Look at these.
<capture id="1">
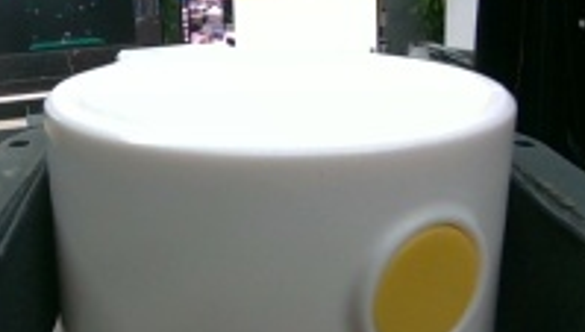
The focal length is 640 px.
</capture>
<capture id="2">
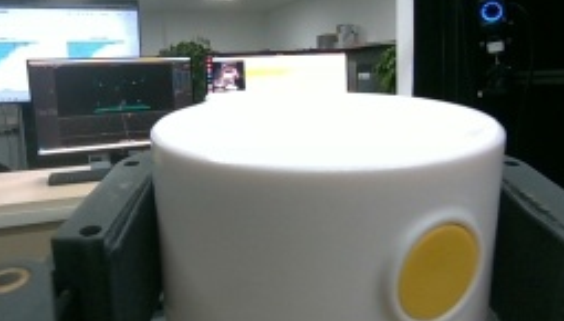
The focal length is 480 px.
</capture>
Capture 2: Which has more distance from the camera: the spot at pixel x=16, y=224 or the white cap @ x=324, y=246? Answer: The spot at pixel x=16, y=224.
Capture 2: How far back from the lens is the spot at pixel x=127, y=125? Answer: 66.6 inches.
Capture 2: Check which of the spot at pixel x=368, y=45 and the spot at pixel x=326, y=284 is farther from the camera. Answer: The spot at pixel x=368, y=45.
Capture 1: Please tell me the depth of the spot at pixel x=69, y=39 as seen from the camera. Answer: 62.0 inches.
